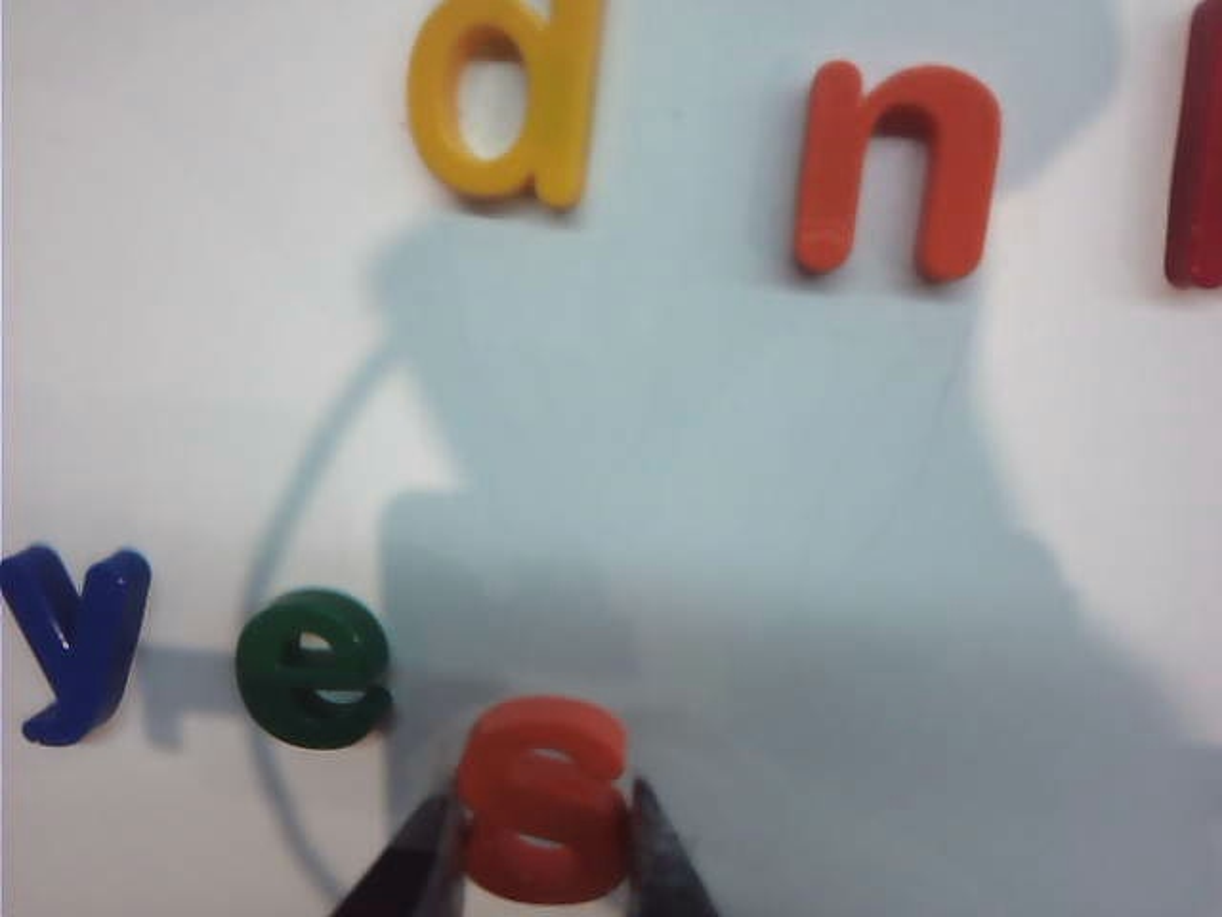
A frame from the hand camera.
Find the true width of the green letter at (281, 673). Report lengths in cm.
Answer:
2.3 centimetres
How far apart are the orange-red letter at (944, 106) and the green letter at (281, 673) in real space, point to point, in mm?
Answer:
118 millimetres
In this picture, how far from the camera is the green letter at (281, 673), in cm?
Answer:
13.1 centimetres
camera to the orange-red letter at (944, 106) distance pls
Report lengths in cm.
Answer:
9.9 centimetres
